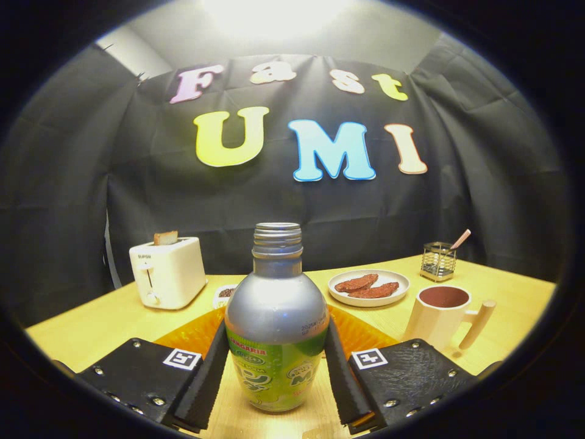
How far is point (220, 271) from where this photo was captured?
25.92 inches

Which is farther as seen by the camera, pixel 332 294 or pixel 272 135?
pixel 272 135

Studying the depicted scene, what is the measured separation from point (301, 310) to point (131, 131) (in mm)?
1083

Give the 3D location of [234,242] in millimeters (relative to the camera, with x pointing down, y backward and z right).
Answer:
(92, -663, -200)

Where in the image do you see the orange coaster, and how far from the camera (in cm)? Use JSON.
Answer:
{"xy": [364, 335], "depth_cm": 8.9}

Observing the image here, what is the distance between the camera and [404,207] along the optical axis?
2.334 feet

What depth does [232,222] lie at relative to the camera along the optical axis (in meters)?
0.664

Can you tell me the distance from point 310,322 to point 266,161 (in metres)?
0.664

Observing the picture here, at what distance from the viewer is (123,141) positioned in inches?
24.56

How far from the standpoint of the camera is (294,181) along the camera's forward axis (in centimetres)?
68.1

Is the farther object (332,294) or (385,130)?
(385,130)

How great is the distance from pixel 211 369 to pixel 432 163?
3.430 feet

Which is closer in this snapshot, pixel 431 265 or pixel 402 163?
pixel 431 265

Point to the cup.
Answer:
(440, 313)

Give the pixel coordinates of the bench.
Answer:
(108, 317)

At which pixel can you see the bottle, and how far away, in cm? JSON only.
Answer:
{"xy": [276, 330], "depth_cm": 8.5}

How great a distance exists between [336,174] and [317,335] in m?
0.668

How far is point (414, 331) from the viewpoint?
0.150 m

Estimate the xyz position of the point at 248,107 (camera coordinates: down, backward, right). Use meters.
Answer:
(-0.524, -0.679, -0.167)

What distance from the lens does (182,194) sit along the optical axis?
25.66 inches

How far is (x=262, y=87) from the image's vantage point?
0.686m
